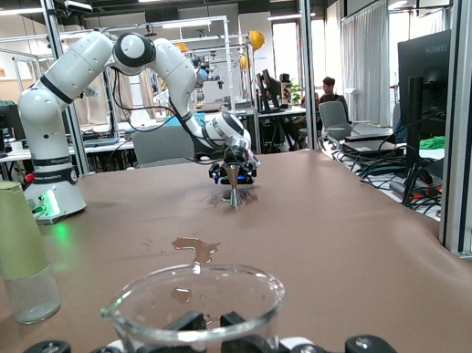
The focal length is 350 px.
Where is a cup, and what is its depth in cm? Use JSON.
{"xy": [194, 325], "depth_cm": 13.9}
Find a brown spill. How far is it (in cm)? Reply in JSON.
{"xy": [204, 249], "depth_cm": 79.5}
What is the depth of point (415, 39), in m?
1.194
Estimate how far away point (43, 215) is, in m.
1.060
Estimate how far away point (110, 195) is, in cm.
132.4
